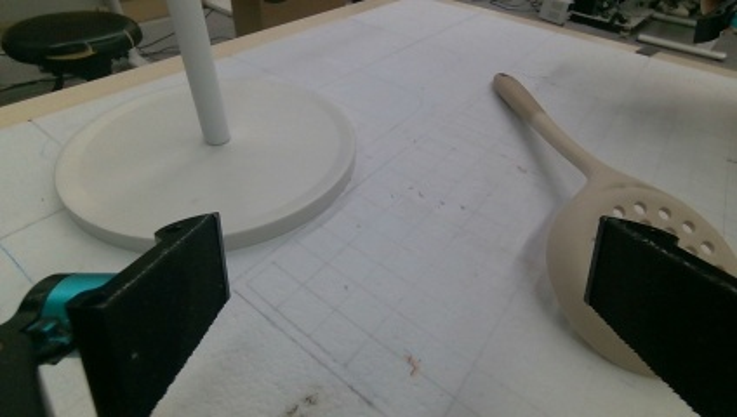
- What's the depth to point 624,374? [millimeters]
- 181 millimeters.
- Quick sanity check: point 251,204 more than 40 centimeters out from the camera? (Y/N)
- N.
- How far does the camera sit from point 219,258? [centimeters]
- 9.1 centimeters.
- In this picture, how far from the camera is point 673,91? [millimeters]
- 434 millimeters.
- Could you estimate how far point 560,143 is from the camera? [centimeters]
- 28.7 centimeters.
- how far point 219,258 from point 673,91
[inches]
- 21.2 inches.
